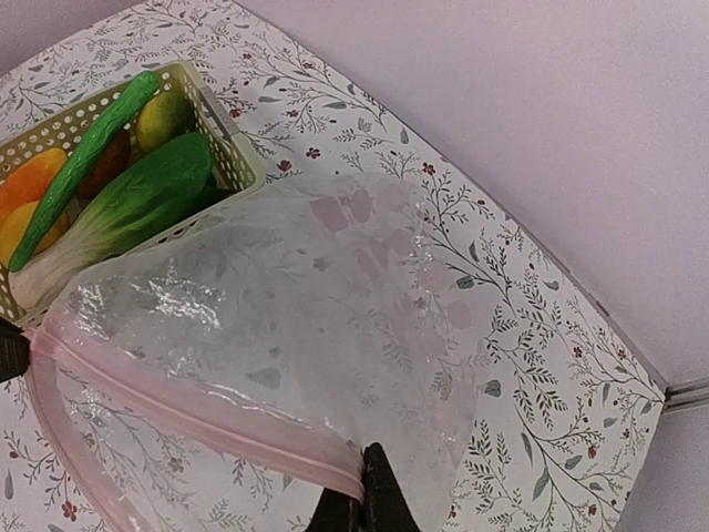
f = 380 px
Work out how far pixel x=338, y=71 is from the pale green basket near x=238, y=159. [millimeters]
I'd say 280mm.
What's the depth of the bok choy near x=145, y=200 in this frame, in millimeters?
Its depth is about 287mm.
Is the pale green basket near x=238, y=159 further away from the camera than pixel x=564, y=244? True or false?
False
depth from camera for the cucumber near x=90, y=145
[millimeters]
Estimated at 280mm.
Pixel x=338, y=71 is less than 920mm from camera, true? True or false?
True
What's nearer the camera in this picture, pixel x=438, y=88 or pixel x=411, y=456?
The nearer one is pixel x=411, y=456.
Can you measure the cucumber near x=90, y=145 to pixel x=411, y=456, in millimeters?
Close to 406mm.
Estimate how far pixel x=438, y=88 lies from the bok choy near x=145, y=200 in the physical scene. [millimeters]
Straight line: 362mm.
